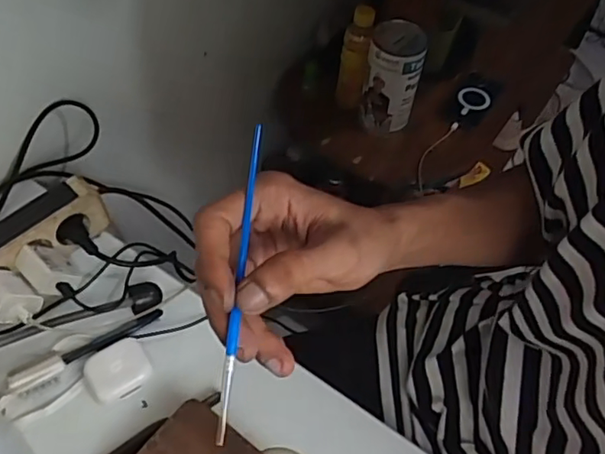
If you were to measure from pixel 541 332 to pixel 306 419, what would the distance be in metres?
0.209

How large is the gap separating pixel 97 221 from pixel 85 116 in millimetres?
167

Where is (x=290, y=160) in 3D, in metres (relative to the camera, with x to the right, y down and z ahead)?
(-0.025, -0.141, 1.204)

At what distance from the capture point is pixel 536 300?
16.16 inches

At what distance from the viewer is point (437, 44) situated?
99.5cm

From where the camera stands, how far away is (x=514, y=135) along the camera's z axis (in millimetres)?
1514

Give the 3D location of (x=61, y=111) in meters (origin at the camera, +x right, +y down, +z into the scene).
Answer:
(-0.289, -0.138, 0.684)

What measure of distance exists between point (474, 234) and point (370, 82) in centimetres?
54.0

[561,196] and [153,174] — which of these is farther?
[153,174]

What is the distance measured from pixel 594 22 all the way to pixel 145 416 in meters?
2.135

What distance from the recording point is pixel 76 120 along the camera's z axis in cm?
70.2

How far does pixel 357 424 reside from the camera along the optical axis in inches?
19.40

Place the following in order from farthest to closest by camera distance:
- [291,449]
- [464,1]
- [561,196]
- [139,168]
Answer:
[139,168] → [464,1] → [291,449] → [561,196]

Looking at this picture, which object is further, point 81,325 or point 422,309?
point 422,309

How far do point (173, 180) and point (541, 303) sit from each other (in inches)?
33.65

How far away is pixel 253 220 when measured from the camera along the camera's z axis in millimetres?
312

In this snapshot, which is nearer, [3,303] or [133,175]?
[3,303]

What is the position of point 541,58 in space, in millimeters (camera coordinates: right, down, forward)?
(566, -398, 1347)

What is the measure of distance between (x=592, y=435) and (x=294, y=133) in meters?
0.861

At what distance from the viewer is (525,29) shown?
4.036 ft

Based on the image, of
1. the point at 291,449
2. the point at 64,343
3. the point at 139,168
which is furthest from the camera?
the point at 139,168

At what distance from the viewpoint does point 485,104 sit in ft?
3.353

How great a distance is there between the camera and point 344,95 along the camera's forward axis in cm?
98.8
